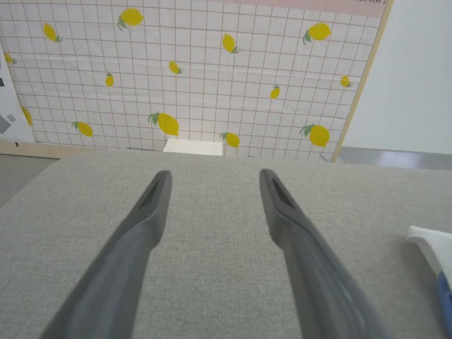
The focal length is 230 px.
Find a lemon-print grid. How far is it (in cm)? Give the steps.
Position in the image: (59, 74)
Opposite edges: (11, 66), (357, 87)
Apparent size = sqrt((357 - 11)**2 + (87 - 66)**2) = 347 px
Actual size ~ 123.1 cm
Depth = focal length * actual size / apparent size = 230 * 123.1 / 347 = 81.6 cm
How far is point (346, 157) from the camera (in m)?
1.123
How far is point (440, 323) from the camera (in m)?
0.173
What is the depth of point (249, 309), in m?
0.185
